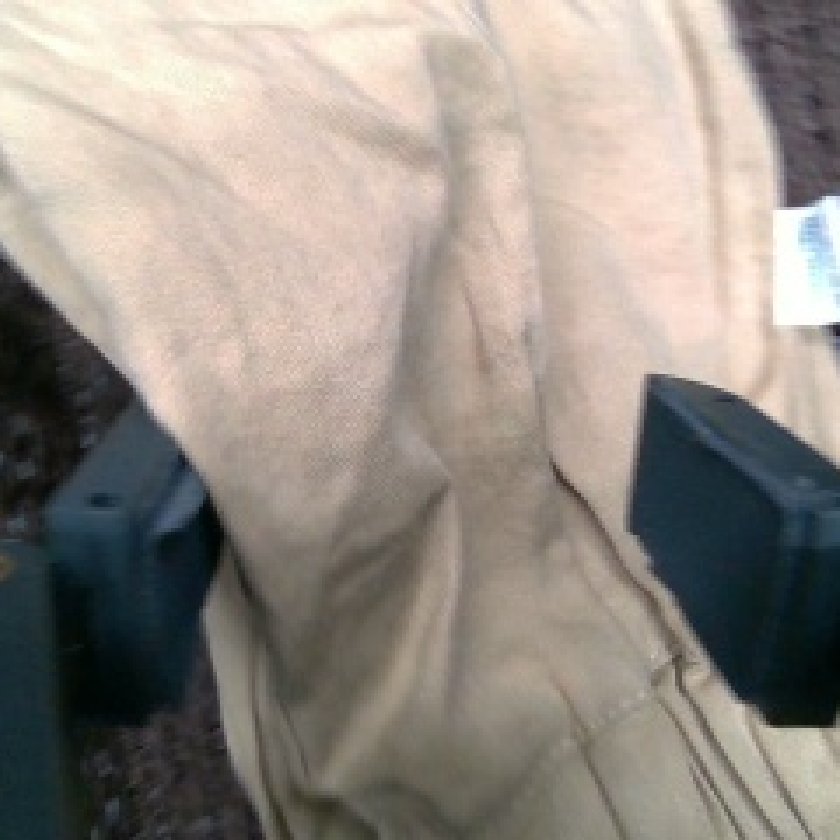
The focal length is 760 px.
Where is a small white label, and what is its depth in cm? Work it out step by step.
Location: (824, 299)
Endpoints: (794, 206), (826, 324)
Size in pixels = sqrt((826 - 794)^2 + (324 - 206)^2) = 122 px
Real size: about 3.0 cm
Depth = focal length * real size / size in pixels = 760 * 3.0 / 122 = 18.7 cm
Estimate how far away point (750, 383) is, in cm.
17.6
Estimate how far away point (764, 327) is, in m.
0.177
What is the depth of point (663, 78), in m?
0.187
